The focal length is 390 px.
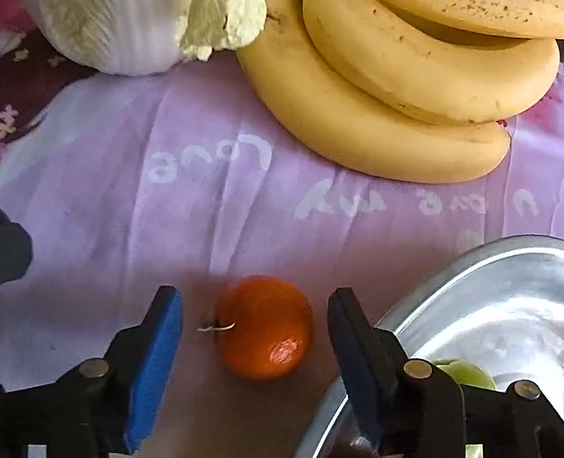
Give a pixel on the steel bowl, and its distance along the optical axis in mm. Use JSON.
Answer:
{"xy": [556, 304], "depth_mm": 163}

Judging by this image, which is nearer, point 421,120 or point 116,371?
point 116,371

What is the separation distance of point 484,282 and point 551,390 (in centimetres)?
9.2

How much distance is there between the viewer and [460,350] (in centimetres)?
15.6

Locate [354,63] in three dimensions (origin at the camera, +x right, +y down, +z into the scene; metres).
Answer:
(0.030, -0.066, 0.142)

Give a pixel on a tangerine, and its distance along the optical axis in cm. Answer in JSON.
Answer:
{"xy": [264, 327], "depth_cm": 12.0}

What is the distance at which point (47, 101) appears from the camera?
163mm

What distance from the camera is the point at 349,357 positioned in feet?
0.32

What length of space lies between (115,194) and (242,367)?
89 millimetres

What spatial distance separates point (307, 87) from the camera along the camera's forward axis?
0.511 ft

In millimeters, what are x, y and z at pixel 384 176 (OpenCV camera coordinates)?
(50, -25, 181)

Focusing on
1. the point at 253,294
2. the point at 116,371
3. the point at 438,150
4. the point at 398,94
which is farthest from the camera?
the point at 438,150

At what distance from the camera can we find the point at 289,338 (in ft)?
0.40

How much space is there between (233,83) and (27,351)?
15.8cm

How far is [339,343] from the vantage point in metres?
0.11

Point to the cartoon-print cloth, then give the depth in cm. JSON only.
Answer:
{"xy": [120, 192], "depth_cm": 15.3}

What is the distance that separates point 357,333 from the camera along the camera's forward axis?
0.307 ft

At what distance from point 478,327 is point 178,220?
0.14 meters

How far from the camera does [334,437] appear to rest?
11.3cm

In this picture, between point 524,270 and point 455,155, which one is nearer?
point 524,270
